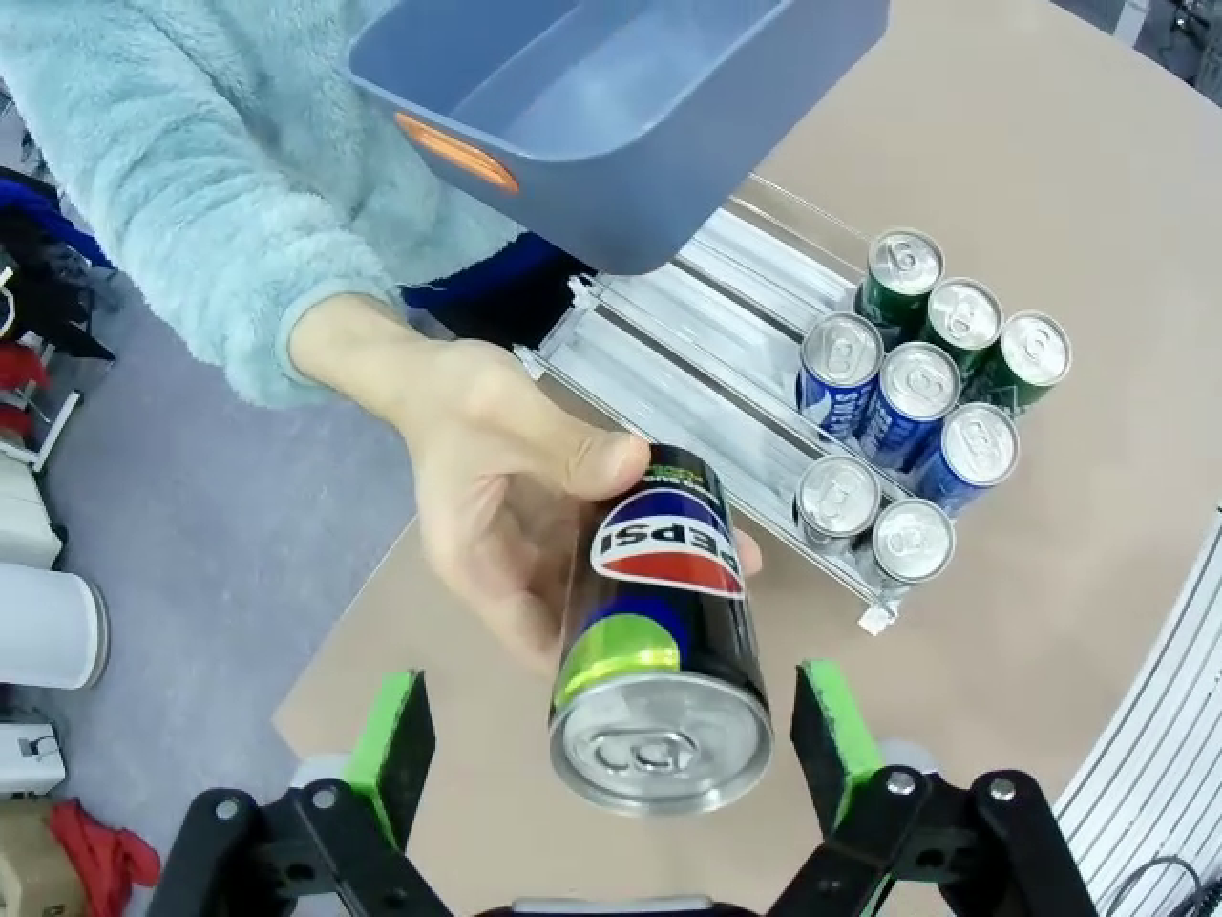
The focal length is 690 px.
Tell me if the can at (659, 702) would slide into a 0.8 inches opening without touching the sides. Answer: No.
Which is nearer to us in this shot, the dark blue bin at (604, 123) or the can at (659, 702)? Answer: can
